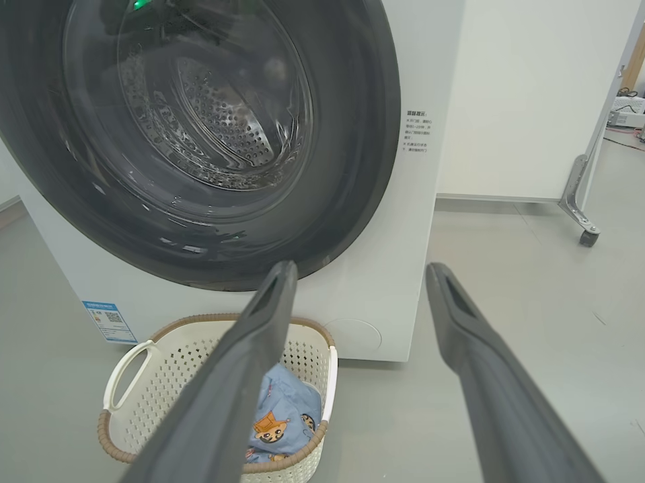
Estimate how far from the lens the door at <355, 167> is. In centimetres, please. A rough figure will do. Reply in plain English.
Answer: Close to 36 centimetres.
Estimate how far from the lens the basket at <140, 404> is. In centimetres, please. A rough figure will do. Reply in plain English.
Answer: Close to 47 centimetres.
Estimate how far from the lens the spot at pixel <179, 174> is. In centimetres, please. A rough figure will do. Reply in plain English.
Answer: Close to 45 centimetres.
Estimate how far from the lens the spot at pixel <114, 39> is. In centimetres, please. A rough figure will do. Reply in plain English.
Answer: Close to 35 centimetres.
Estimate how far from the lens the spot at pixel <107, 41> is. In centimetres, please. A rough figure will do. Reply in plain English.
Answer: Close to 35 centimetres.
Estimate how far from the lens the spot at pixel <54, 80> is. In centimetres, please. A rough figure will do. Reply in plain English.
Answer: Close to 35 centimetres.
At what distance from the camera does the spot at pixel <434, 140> appear (centimetres)? A rough figure will do. Reply in plain English.
Answer: The camera is 36 centimetres from the spot at pixel <434, 140>.
I'd like the distance from the camera to the spot at pixel <635, 177>. In centimetres, please. A rough figure will do. Reply in plain English.
Answer: Maybe 133 centimetres.
